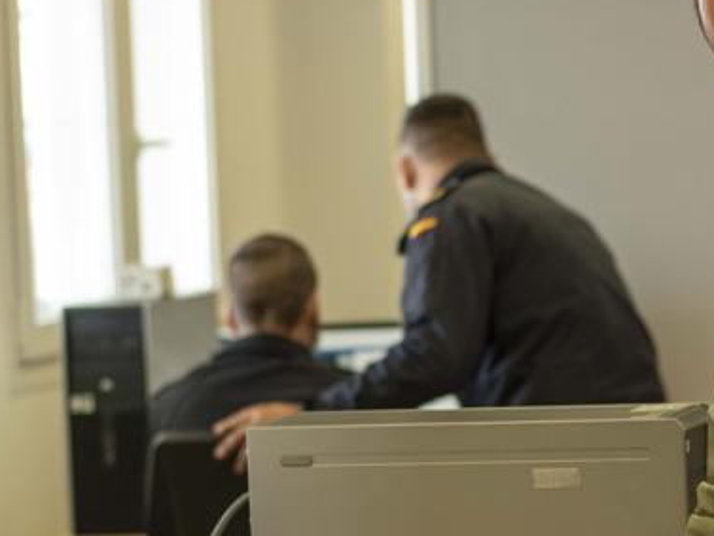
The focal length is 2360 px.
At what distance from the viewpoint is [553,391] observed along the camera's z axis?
469 cm

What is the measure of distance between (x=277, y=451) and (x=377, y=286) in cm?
525

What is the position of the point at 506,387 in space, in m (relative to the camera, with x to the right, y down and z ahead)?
(0.30, 0.24, 4.79)

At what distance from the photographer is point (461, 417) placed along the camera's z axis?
223cm

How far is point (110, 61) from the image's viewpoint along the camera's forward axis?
6.36 metres

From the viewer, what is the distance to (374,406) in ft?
15.6

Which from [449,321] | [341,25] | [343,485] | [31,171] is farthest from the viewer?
[341,25]

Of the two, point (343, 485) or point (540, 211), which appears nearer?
point (343, 485)

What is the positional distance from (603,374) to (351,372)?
0.54m

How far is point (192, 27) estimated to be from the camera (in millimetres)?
6915

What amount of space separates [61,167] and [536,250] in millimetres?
1827

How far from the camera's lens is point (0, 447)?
225 inches

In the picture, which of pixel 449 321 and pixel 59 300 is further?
pixel 59 300

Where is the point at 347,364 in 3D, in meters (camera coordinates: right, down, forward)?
(-0.02, 0.23, 5.63)

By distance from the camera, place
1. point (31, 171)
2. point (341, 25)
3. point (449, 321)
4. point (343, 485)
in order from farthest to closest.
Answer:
point (341, 25) > point (31, 171) > point (449, 321) > point (343, 485)

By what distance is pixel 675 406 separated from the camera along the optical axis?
2227 millimetres

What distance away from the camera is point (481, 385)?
15.9 ft

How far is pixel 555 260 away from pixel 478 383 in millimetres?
333

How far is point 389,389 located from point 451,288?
0.24m

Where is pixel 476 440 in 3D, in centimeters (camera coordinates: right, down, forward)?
(11, 16, 221)

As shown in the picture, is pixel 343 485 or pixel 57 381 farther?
pixel 57 381

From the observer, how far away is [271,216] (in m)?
7.42

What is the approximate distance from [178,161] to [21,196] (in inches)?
45.8
